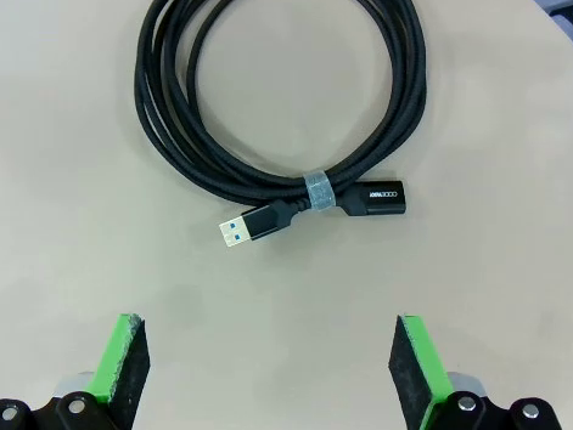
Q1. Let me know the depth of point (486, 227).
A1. 9.4 inches

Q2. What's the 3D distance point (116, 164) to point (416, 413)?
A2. 7.6 inches

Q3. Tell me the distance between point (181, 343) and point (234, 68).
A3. 6.2 inches

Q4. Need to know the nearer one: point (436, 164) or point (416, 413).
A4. point (416, 413)

